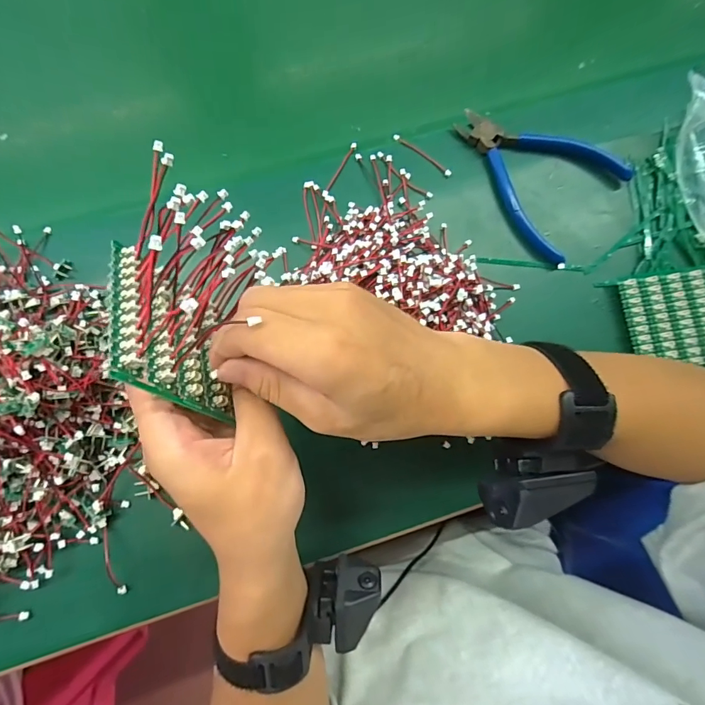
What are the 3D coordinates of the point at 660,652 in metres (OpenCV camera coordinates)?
(0.181, 0.176, 0.250)

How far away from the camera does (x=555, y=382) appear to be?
218 mm

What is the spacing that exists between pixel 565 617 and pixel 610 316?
235 millimetres

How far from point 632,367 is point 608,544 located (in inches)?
17.40

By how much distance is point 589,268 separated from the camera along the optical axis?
0.353 metres

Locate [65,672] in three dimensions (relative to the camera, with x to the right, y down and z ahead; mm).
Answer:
(-492, 547, 727)

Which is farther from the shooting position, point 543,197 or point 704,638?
point 543,197

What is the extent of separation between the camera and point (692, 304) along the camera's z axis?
337 millimetres

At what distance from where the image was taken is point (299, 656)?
24.0 cm

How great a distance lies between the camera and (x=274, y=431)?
0.207 metres

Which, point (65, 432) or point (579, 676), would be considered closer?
point (579, 676)

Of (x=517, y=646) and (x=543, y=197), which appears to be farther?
(x=543, y=197)

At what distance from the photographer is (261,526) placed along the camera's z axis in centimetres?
19.9

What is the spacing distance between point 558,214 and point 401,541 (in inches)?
13.19

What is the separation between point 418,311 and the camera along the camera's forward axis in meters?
0.288

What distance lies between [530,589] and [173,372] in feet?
1.102

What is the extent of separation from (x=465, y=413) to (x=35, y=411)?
0.266 metres

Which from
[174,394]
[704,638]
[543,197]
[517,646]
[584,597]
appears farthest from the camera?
[543,197]

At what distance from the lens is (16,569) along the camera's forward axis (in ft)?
0.949

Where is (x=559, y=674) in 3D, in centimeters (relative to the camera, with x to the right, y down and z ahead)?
(12.1, 18.8, 24.8)

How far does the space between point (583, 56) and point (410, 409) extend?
818 mm

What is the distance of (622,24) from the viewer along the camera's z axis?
0.642 m

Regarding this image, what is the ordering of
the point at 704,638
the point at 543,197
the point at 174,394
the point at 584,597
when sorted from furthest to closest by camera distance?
the point at 543,197 > the point at 584,597 > the point at 704,638 > the point at 174,394
